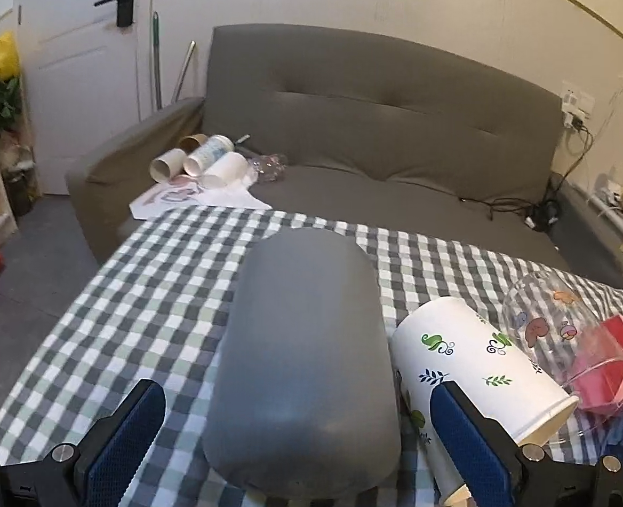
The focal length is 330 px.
Tell me the distance between the camera and the sofa located at (363, 138). Round it. Its depth is about 93 cm.
What's the length of the vector from the table located at (161, 298) to the grey cup located at (304, 373)? Round it. They're about 14 cm apart.
I need to know which is nearer the camera, the grey cup located at (304, 373) or the table located at (161, 298). The nearer one is the grey cup.
